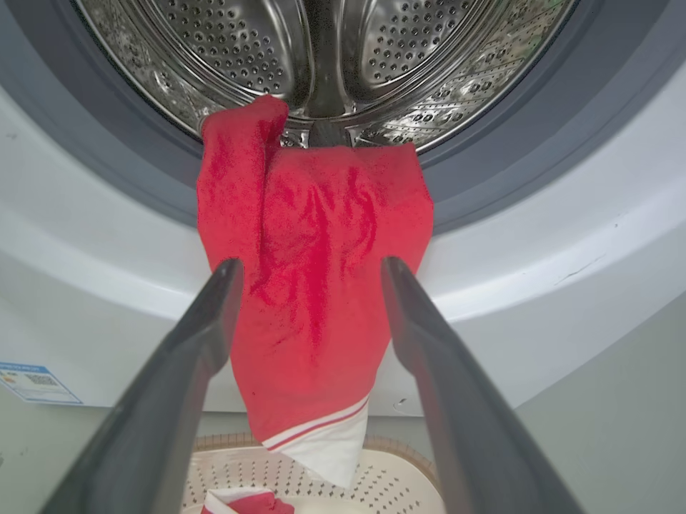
What's the z-distance of the steel drum seen at 327,49 from the camera?
Answer: Around 49.1 cm
Work out whether point 683,198 or point 349,411 is the more distant one.
Answer: Point 349,411
Estimate the camera's range to the hanging garment seen at 312,285.
Answer: Around 23.0 cm
Which one is less deep in the scene, point 42,260 or point 201,21?
Answer: Point 42,260
For this photo, is point 638,467 or point 482,233 closer to the camera?
Answer: Point 482,233
